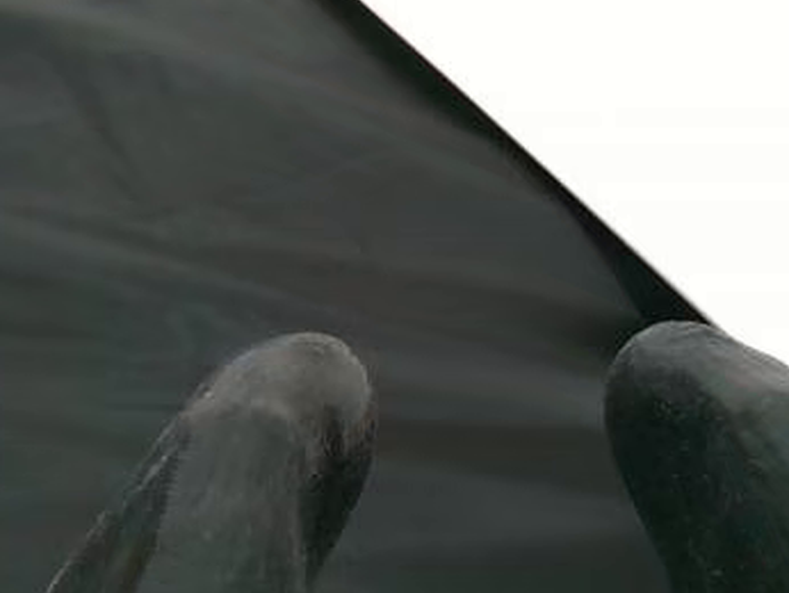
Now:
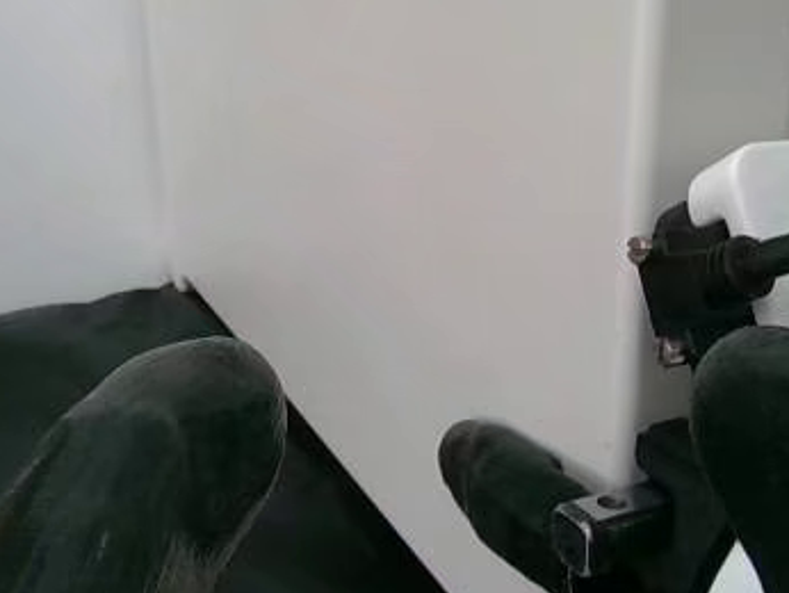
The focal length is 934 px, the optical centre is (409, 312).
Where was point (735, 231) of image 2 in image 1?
out of view
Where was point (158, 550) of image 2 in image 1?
on the gripper
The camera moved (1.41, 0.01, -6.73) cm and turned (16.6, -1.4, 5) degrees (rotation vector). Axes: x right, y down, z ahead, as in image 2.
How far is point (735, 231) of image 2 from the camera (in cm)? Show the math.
In image 1: out of view, so can't triangulate
Depth ≈ 15.6 cm
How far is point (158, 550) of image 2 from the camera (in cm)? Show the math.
In image 1: it moves with the camera, so can't triangulate
Depth ≈ 6.7 cm
